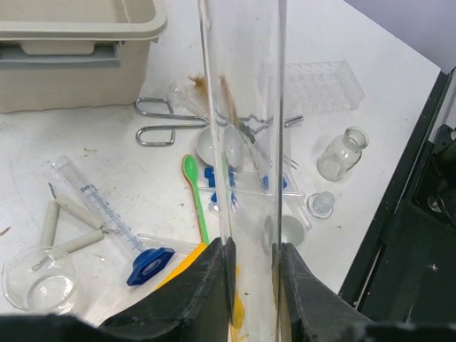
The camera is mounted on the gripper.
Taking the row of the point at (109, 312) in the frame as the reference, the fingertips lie above it.
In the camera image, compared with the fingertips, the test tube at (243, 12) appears higher.
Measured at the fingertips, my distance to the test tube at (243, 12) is 94 millimeters.
